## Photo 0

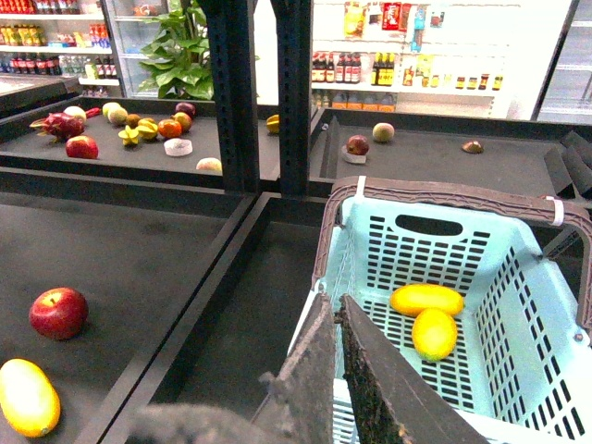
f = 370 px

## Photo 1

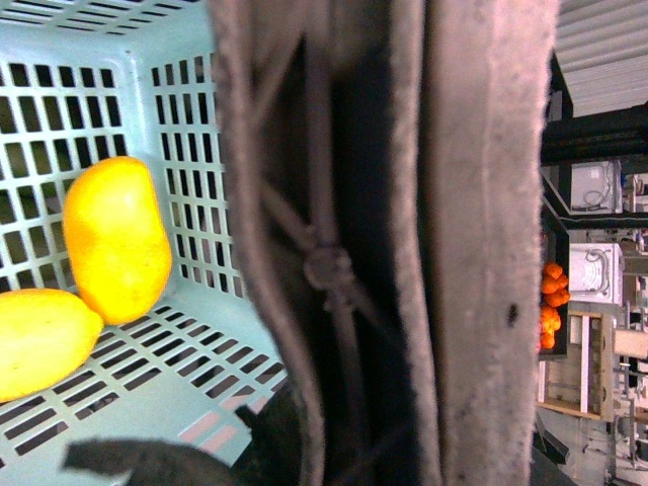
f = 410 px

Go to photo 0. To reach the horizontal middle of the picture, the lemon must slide left.
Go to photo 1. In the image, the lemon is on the left.
